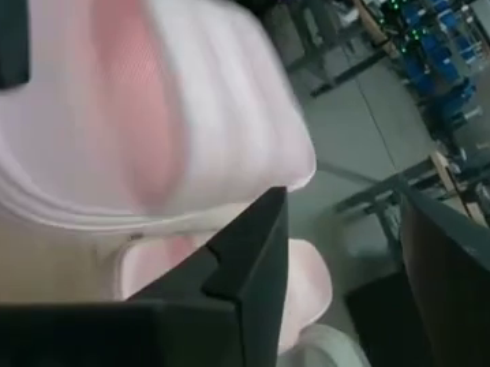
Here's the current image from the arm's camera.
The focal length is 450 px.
Quick one: fingertip distance to the held slide near (112, 92)? No need to be exact.
8 centimeters
